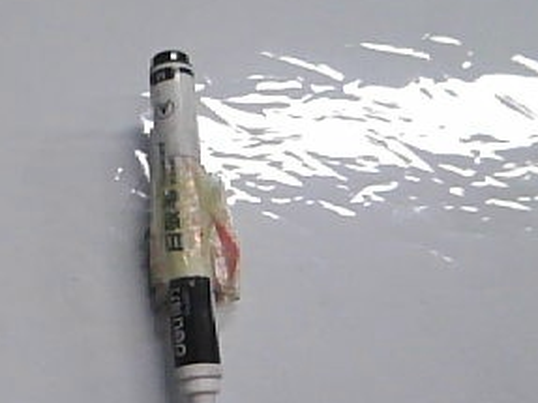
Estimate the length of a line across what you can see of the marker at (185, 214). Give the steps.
Physical size ≈ 11.3 cm
Endpoints: (185, 53), (185, 394)
Size in pixels = 394 − 53 = 341 px
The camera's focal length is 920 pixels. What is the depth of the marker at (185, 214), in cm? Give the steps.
Distance = focal length × physical size ÷ size in pixels = 920 × 11.3 ÷ 341 = 30.5 cm
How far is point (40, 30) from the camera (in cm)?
33.9
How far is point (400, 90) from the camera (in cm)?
33.5
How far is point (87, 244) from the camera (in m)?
0.314
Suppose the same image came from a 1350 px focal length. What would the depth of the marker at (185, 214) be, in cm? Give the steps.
Distance = focal length × physical size ÷ size in pixels = 1350 × 11.3 ÷ 341 = 44.7 cm
